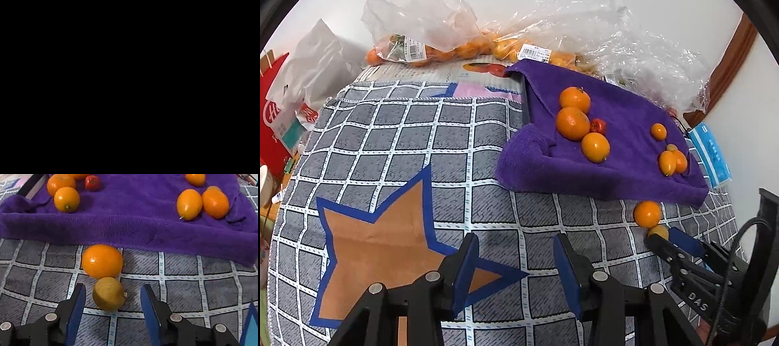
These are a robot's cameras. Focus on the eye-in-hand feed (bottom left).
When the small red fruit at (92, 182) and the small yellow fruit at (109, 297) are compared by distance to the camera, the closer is the small yellow fruit.
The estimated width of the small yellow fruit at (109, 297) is 2.6 cm.
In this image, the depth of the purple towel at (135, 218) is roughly 13.4 cm.
